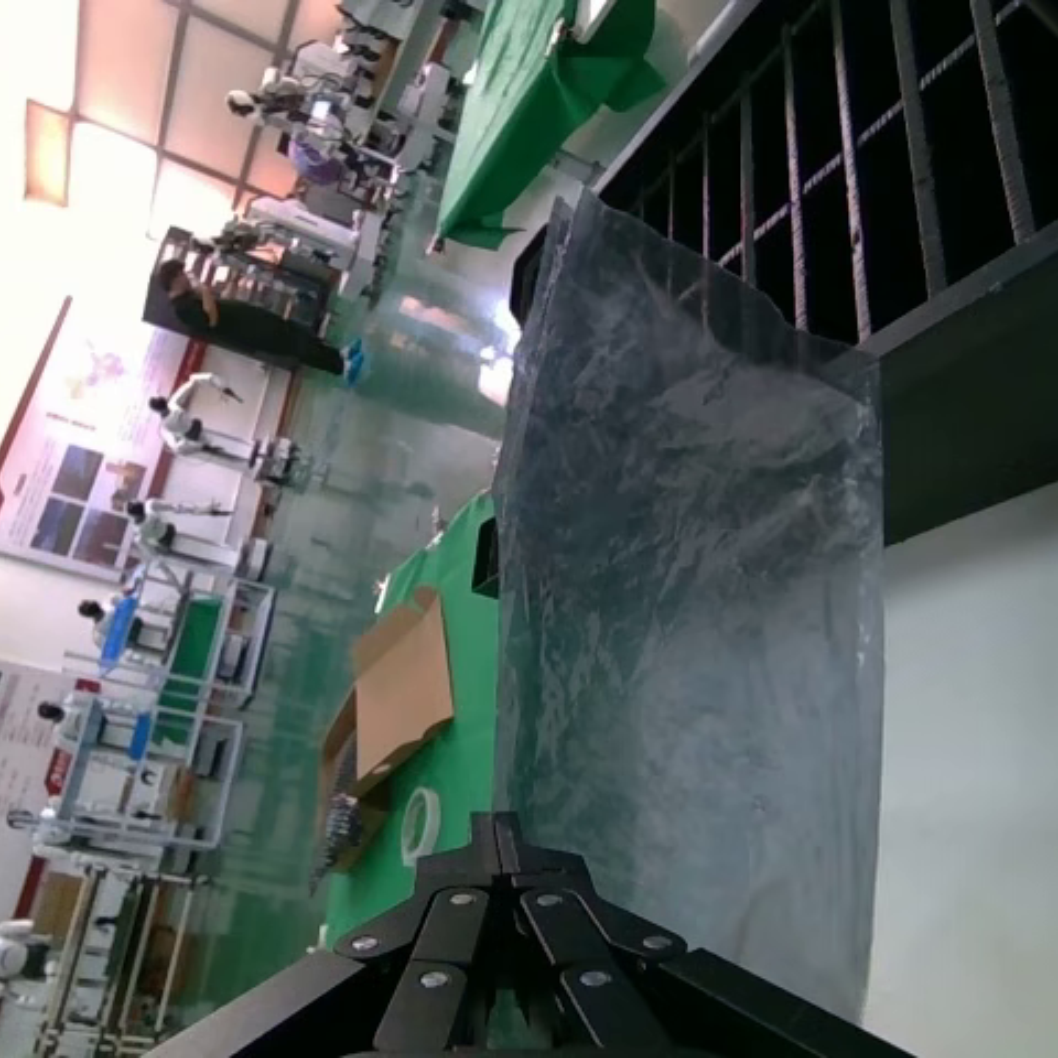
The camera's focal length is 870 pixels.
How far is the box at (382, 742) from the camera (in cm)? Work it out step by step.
Actual size ≈ 43.1 cm
Edges: (342, 870), (431, 590)
Apparent size = √((431 − 342)² + (870 − 590)²) = 294 px
Distance from the camera = focal length × actual size ÷ apparent size = 870 × 43.1 ÷ 294 = 127.5 cm
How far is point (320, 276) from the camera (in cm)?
721.9
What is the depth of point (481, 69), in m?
2.115
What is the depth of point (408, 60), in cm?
423.8
